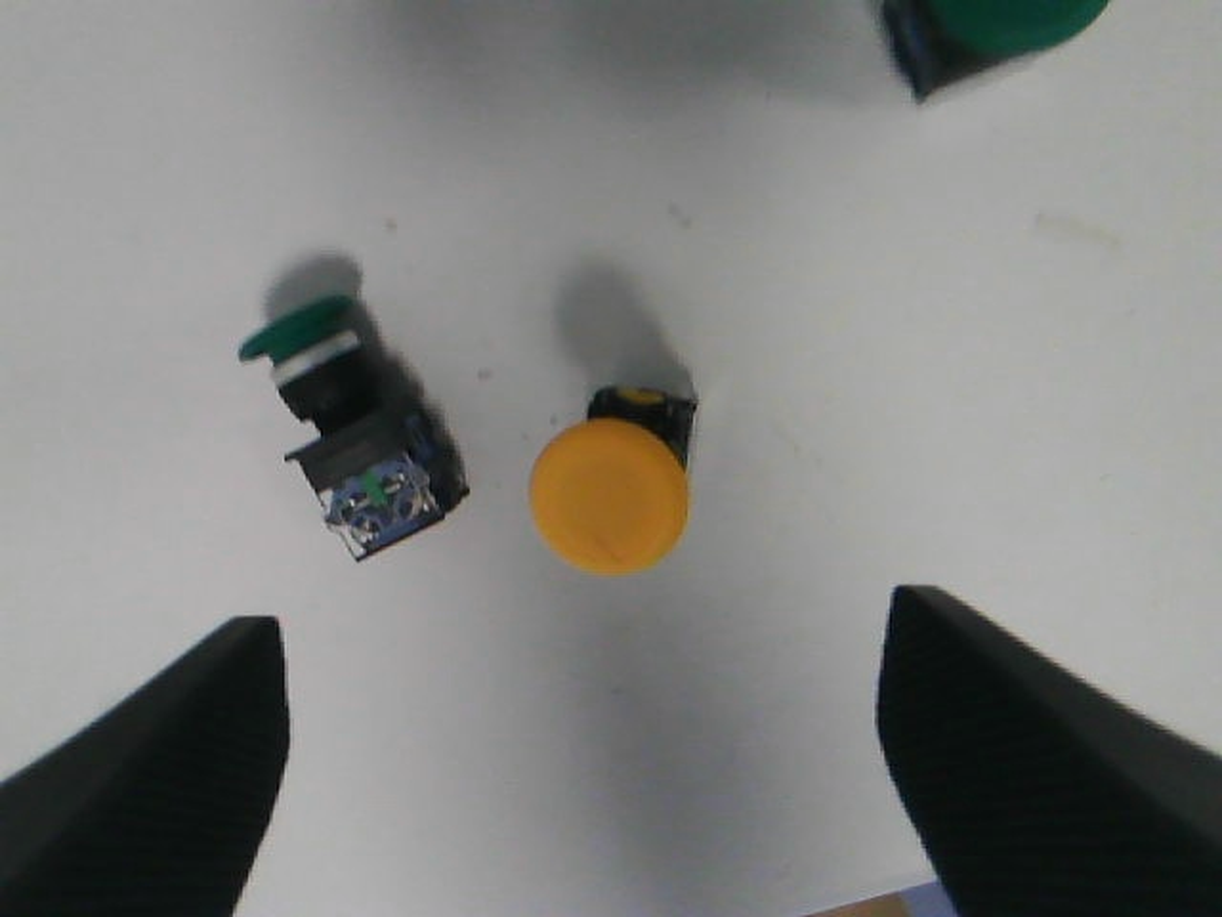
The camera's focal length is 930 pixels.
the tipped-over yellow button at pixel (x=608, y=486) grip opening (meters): 0.038
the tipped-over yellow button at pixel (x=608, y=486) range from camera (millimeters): 221
